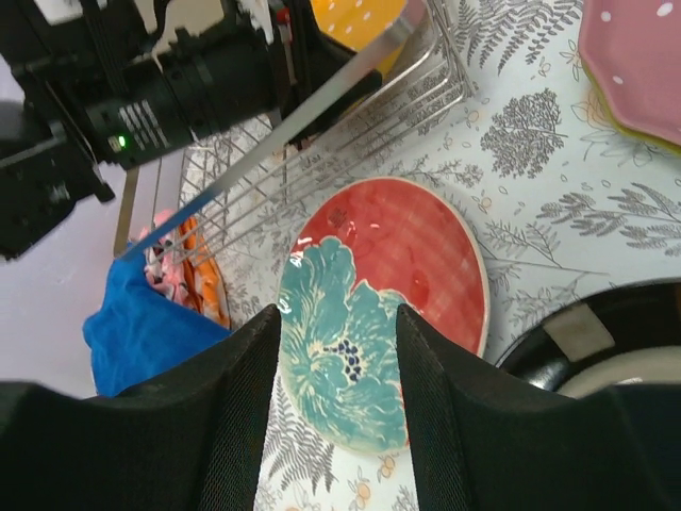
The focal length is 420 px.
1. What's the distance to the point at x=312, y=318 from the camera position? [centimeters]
38.9 cm.
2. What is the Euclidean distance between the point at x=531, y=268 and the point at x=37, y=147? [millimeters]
296 mm.
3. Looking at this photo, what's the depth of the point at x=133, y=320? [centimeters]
51.2 cm.
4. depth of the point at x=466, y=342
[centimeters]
27.0 cm.
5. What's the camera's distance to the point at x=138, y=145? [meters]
0.245 m.
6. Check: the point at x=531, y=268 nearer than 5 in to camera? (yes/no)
No.
